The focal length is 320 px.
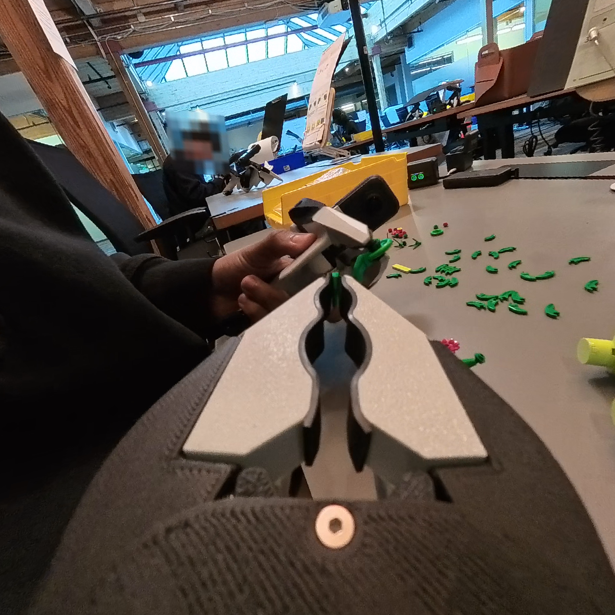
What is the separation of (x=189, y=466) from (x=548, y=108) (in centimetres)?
240.0

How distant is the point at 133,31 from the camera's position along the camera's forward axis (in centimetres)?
501.6

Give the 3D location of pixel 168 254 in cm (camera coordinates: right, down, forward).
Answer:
(-46.5, -18.0, 113.6)

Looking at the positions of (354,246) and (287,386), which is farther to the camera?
(354,246)

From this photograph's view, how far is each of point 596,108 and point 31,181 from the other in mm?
2163

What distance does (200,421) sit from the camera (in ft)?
0.24

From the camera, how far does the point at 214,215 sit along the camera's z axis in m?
0.92

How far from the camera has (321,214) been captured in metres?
0.21

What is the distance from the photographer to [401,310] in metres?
0.32

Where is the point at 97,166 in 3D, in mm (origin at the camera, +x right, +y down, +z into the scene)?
(-1058, -720, 1732)

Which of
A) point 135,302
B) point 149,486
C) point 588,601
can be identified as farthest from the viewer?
point 135,302

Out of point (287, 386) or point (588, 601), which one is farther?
point (287, 386)

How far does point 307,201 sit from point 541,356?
201 mm

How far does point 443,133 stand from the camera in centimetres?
343.5

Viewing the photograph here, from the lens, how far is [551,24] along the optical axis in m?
0.42

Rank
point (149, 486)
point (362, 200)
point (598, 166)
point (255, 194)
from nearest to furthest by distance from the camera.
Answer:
point (149, 486) → point (362, 200) → point (598, 166) → point (255, 194)

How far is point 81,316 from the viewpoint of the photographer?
204 millimetres

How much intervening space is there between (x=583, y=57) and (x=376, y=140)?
149.6 cm

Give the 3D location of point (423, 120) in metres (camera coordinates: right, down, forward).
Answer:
(0.923, -1.477, 2.439)

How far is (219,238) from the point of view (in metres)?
0.93

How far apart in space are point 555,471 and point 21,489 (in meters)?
0.22

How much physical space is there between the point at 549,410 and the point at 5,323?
300 millimetres
